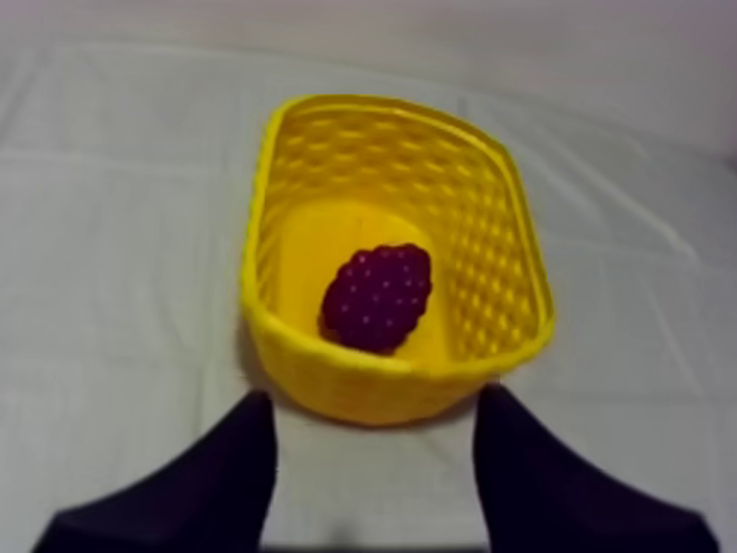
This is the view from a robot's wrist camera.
From where the camera is, is point (127, 196) the more distant one compared to point (536, 243)?
[a] No [b] Yes
[b] Yes
Depth of the basket at (514, 250) from the viewer?
[a] 21.6 cm [b] 37.5 cm [c] 64.9 cm [d] 112.5 cm
[b] 37.5 cm
Now determine: point (268, 133) or point (470, 86), which is farther from the camera?
[a] point (268, 133) [b] point (470, 86)
[b] point (470, 86)
camera to point (649, 150) distance pls
[a] 65.1 cm [b] 37.4 cm
[a] 65.1 cm
I need the actual distance from point (470, 86) to the basket at (514, 250), not the on-screen one.
[a] 31.6 cm [b] 54.7 cm
[a] 31.6 cm
Looking at this photo, what's the depth of point (592, 206)?
[a] 11.3 cm [b] 19.2 cm [c] 32.6 cm [d] 55.3 cm
[d] 55.3 cm
How distant is point (536, 243) from point (649, 150)?
[a] 27.1 cm [b] 63.1 cm [c] 41.4 cm [d] 17.8 cm
[c] 41.4 cm
